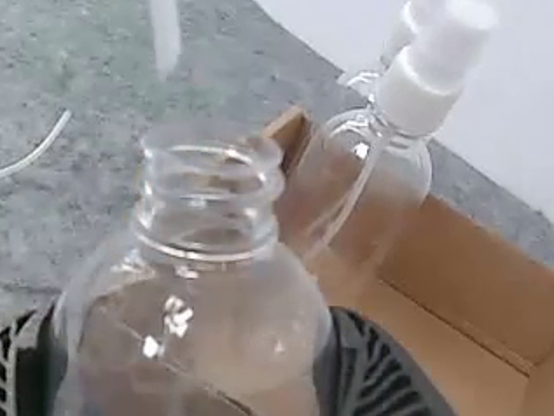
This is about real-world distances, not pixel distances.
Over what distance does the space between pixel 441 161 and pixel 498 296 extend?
0.148 meters

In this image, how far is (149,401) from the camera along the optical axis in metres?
0.109

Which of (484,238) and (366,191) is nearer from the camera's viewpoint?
(366,191)

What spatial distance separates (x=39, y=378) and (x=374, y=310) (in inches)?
9.45

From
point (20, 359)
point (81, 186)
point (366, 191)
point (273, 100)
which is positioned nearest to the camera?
point (20, 359)

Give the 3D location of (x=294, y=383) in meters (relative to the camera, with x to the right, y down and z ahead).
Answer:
(0.002, 0.025, 0.112)

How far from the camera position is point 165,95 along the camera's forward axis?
15.77 inches

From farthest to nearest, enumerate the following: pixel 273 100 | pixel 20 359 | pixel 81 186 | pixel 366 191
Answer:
pixel 273 100 → pixel 81 186 → pixel 366 191 → pixel 20 359

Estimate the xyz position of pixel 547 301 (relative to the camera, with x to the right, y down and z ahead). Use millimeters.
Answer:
(109, 38, 334)

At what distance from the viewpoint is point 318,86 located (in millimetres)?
481

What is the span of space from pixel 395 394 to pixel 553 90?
1.261 ft

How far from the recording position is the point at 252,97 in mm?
437

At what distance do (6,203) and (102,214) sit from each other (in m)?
0.039

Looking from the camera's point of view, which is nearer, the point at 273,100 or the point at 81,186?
the point at 81,186

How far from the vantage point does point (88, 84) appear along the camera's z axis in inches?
14.92

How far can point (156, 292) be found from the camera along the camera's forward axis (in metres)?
0.108

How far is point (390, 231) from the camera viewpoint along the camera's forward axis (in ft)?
0.923

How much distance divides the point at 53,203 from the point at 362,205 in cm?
12.4

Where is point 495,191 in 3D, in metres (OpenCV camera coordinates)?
(0.127, -0.010, 0.474)

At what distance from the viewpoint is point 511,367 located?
1.153ft

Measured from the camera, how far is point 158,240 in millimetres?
109

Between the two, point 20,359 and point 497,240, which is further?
point 497,240
